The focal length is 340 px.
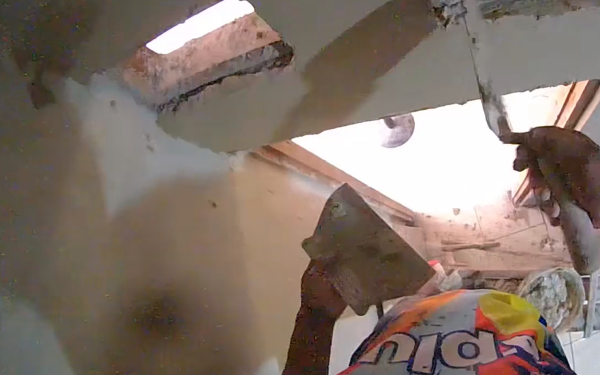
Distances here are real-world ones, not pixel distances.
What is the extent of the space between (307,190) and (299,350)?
1.964ft

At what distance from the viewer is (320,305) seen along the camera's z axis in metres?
0.502

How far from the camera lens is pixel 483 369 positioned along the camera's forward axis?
0.241 meters

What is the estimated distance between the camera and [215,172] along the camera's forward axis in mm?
723

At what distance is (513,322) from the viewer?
340mm

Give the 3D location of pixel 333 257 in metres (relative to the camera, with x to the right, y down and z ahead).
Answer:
(0.050, 0.108, 0.512)

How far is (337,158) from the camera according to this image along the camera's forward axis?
241.4 centimetres

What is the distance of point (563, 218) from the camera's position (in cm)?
24.0

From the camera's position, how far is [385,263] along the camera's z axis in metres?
0.485

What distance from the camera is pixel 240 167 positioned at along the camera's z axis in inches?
31.64

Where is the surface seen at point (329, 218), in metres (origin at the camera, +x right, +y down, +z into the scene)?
(0.048, 0.051, 0.562)

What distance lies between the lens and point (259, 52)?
1.510 feet

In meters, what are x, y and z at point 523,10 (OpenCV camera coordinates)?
(0.270, -0.215, 0.304)
